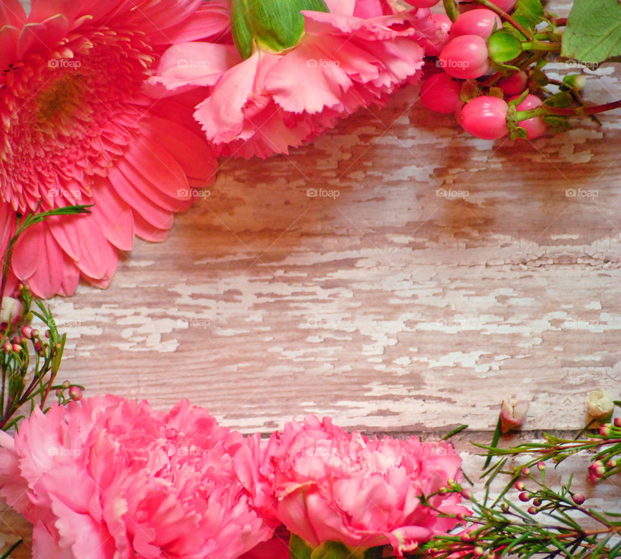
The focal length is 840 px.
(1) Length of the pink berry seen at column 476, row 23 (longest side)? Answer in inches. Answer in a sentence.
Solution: I'd say 0.5 inches.
